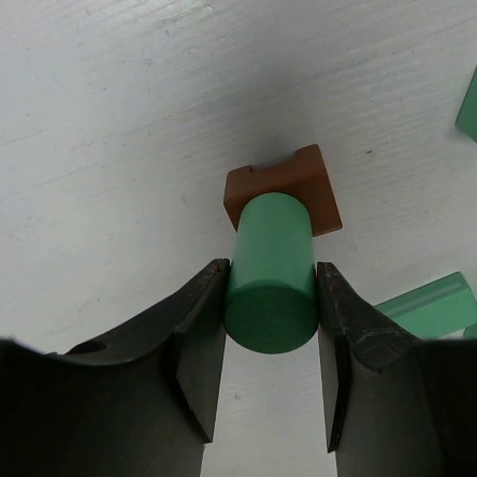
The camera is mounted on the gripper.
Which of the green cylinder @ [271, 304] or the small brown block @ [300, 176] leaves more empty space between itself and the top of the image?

the green cylinder

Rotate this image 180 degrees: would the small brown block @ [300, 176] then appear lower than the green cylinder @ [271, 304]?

yes

